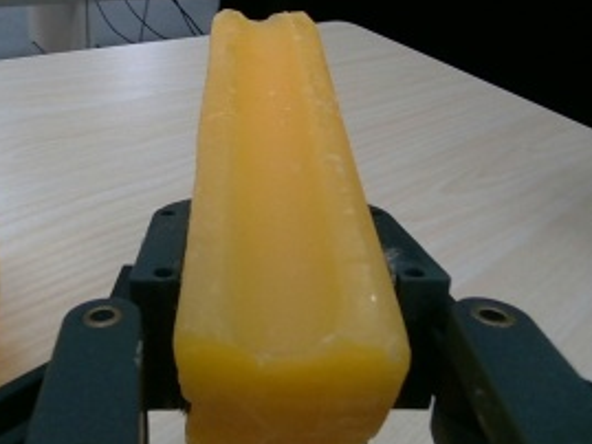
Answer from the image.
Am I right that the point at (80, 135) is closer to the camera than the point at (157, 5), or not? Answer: yes
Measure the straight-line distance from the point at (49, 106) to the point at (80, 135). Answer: about 5.1 centimeters
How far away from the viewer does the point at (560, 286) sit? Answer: about 32.9 centimeters
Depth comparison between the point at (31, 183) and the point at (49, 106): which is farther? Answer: the point at (49, 106)
